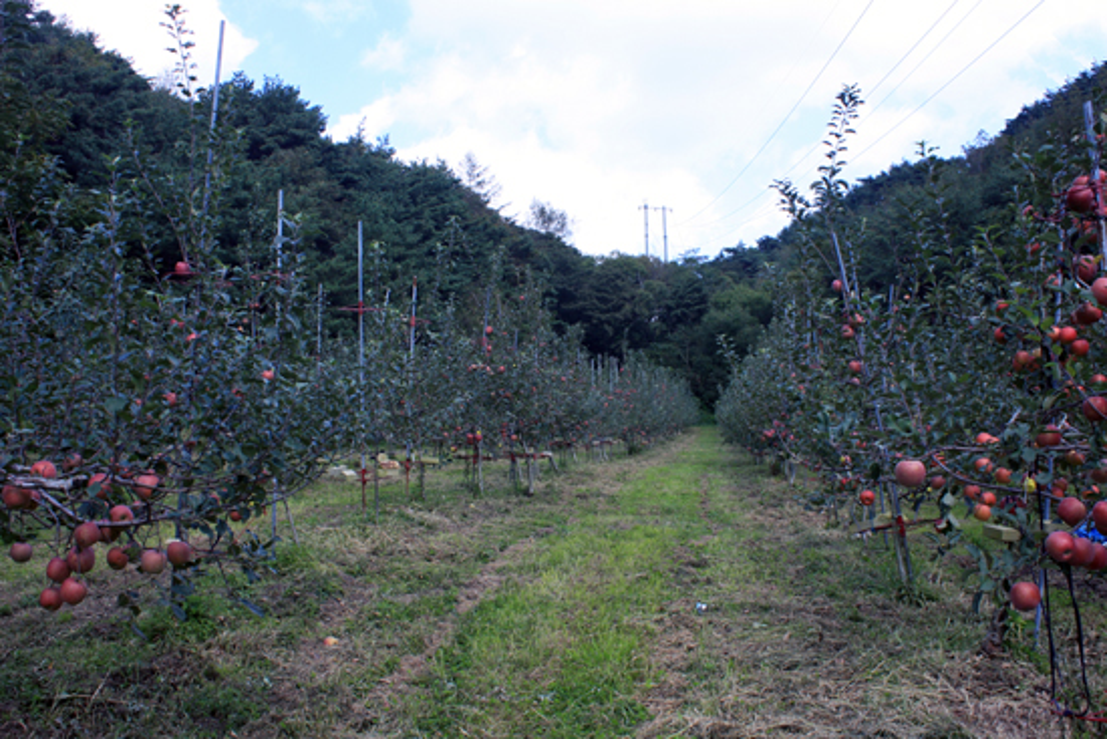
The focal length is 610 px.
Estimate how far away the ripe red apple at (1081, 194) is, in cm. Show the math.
Endpoints: (1081, 175), (1081, 213)
Actual span ~ 12.9 cm
Span in the image = 213 - 175 = 38 px
Depth = focal length * actual span / span in the image = 610 * 12.9 / 38 = 207.1 cm
